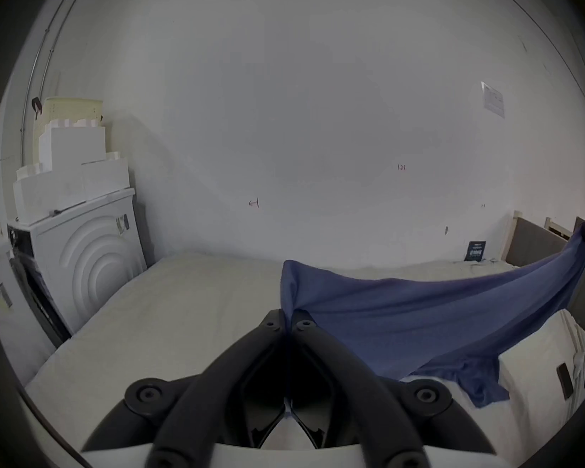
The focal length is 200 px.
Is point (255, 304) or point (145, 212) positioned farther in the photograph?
point (145, 212)

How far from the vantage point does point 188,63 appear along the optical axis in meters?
0.63

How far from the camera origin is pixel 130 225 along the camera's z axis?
0.75 metres

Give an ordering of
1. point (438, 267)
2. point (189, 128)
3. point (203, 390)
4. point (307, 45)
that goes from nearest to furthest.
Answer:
point (203, 390), point (307, 45), point (189, 128), point (438, 267)

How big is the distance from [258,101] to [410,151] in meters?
0.69

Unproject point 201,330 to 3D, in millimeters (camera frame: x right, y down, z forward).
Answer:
(-252, 274, 490)

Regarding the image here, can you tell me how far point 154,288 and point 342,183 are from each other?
86.1 cm

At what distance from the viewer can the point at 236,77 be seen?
664mm

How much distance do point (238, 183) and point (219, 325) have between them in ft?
1.90

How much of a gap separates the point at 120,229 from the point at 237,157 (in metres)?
0.63

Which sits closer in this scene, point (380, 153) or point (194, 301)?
point (194, 301)

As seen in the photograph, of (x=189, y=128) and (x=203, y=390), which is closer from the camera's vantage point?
(x=203, y=390)

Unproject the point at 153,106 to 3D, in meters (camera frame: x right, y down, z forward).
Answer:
(-0.686, -0.622, 0.707)

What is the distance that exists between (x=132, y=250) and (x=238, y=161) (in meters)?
0.67

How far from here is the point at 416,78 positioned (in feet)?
2.01

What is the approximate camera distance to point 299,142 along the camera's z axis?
2.506 feet

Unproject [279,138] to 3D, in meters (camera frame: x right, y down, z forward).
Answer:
(-0.051, -0.390, 0.761)

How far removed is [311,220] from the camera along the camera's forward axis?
0.88 metres

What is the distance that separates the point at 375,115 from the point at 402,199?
39.0cm

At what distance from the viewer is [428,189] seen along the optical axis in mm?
801

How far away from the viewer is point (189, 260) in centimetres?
84.5

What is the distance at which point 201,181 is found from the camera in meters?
0.84

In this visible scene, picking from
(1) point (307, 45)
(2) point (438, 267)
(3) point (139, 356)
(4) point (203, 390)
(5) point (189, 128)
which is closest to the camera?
(4) point (203, 390)
